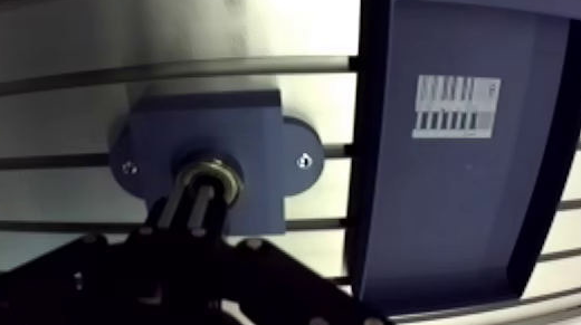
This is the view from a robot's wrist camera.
Prompt: how much farther is the surface at (549, 321) compared to the surface at (62, 13)
Response: Approx. 13.4 centimetres.

Prompt: distance the surface at (549, 321) and the surface at (60, 114)
Response: Approx. 42.5 centimetres.

Prompt: From the camera's viewpoint, is the surface at (13, 260) closer in than the surface at (60, 114)? Yes or no?
Response: No.

Prompt: Work out how far the surface at (187, 41) is from the camera's viewpoint.
Response: Approx. 20.4 centimetres.

Prompt: Compute the depth of the surface at (192, 178) in camera coordinates.
Response: Approx. 20.0 centimetres.

Prompt: Tell me the distance from the viewpoint to the surface at (201, 63).
Response: Approx. 21.5 centimetres.

Prompt: Let me check the distance from the surface at (13, 260) to the surface at (192, 178).
Response: Approx. 18.8 centimetres.

